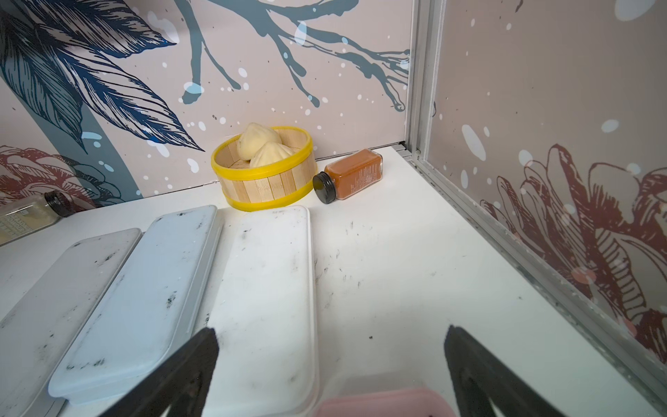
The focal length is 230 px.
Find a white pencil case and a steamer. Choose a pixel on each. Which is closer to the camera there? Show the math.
White pencil case: pixel (266, 289), depth ≈ 21.2 cm
Steamer: pixel (266, 188), depth ≈ 33.6 cm
Comparison: 21.2 < 33.6
Answer: white pencil case
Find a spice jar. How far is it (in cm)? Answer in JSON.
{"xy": [351, 172], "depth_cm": 33.7}
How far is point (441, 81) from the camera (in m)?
0.411
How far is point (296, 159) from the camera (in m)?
0.341
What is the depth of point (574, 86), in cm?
21.9
